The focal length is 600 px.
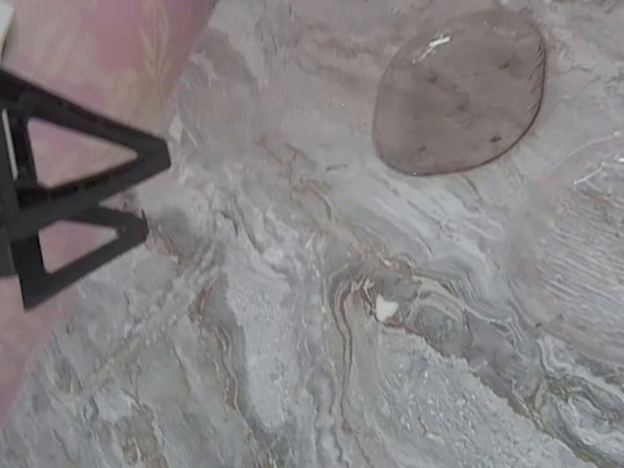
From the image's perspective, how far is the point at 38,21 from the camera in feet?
2.261

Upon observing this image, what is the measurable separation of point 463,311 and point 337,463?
140 mm

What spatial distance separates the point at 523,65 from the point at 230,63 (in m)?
0.339

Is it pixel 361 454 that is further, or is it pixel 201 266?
pixel 201 266

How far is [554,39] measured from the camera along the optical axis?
0.489m

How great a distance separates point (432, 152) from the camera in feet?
1.651

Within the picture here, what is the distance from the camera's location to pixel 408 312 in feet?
1.477

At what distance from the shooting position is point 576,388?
14.33 inches

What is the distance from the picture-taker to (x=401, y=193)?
1.647ft

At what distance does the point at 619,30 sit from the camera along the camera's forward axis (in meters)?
0.461

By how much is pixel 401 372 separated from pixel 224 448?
0.539 feet

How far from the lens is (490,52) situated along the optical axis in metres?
0.517

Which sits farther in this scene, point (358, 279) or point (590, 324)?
point (358, 279)

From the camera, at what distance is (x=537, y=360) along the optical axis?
0.384 metres

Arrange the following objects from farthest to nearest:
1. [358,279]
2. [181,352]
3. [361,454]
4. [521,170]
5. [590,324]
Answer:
[181,352]
[358,279]
[521,170]
[361,454]
[590,324]

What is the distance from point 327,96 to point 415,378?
289mm

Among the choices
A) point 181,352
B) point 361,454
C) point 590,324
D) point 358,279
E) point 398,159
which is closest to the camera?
point 590,324

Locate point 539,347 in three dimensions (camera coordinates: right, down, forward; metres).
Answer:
(0.154, 0.072, 0.387)

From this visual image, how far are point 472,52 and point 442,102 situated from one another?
49 millimetres

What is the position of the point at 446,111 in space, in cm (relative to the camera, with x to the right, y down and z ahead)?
(11.6, -9.4, 51.5)

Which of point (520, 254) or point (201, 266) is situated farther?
point (201, 266)

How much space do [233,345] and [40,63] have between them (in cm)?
38.5

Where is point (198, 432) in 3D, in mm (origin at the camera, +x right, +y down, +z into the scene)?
(-95, 161, 506)
